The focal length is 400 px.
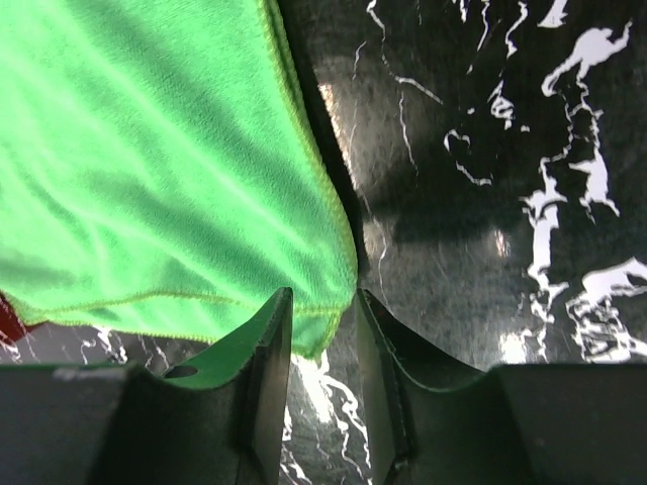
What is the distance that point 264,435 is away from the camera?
0.275ft

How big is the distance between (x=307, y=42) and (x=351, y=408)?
0.621 feet

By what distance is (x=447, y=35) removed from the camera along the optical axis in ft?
0.393

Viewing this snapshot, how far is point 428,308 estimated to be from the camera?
0.173m

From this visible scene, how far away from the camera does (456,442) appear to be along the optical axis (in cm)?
4.6

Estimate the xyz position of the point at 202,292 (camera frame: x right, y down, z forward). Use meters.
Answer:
(-0.065, 0.024, 0.206)

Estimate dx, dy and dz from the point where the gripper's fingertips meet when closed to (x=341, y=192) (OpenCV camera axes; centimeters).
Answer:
(0.7, -4.1, 1.1)

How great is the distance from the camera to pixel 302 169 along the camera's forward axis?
5.96 inches

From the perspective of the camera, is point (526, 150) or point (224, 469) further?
point (526, 150)

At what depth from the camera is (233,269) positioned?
18.9cm

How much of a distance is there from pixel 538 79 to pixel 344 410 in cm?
19.3

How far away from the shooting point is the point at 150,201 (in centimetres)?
19.1

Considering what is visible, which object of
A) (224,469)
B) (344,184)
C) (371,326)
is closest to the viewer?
(224,469)

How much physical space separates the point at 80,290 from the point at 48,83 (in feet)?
0.433

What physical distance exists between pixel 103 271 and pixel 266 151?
0.479 feet

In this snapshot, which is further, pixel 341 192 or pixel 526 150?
pixel 341 192

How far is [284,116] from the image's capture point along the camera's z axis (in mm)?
144

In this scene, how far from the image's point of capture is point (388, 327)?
10.4 cm

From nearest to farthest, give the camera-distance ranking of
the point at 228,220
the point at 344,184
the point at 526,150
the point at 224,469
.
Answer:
the point at 224,469, the point at 526,150, the point at 344,184, the point at 228,220

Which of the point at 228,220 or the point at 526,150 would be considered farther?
the point at 228,220

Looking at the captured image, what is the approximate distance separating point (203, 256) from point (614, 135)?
16.9 centimetres

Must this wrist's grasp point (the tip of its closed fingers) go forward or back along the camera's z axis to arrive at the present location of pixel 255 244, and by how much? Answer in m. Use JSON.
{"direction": "forward", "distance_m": 0.030}

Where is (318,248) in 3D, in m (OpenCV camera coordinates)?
(-0.004, 0.001, 0.166)

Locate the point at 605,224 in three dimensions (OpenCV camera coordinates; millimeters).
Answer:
(92, -7, 131)

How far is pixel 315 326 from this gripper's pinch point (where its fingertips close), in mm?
44

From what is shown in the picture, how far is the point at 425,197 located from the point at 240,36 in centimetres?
8.7

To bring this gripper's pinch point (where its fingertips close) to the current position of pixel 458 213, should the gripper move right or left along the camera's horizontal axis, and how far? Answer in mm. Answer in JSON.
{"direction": "right", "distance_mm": 50}
